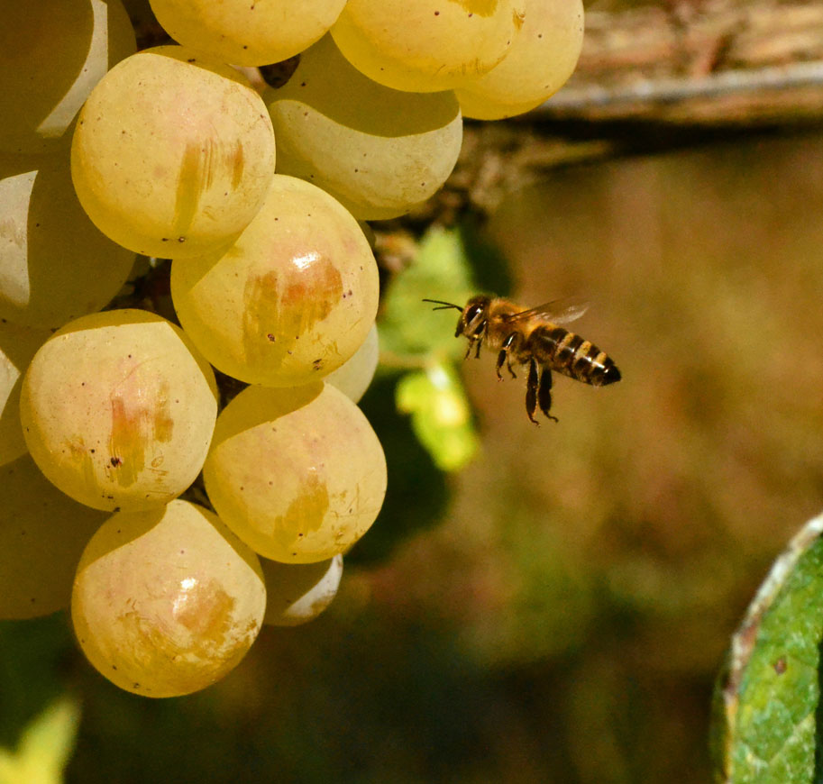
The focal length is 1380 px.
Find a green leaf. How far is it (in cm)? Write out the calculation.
Pixel: (430, 284)
Endpoints: (401, 361), (453, 230)
Apparent size = sqrt((453 - 401)^2 + (361 - 230)^2) = 141 px
Physical size ≈ 1.6 cm
Depth = focal length * physical size / apparent size = 1380 * 1.6 / 141 = 15.7 cm
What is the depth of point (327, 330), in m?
0.09
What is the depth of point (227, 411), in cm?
9.8
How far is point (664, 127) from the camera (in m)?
0.15
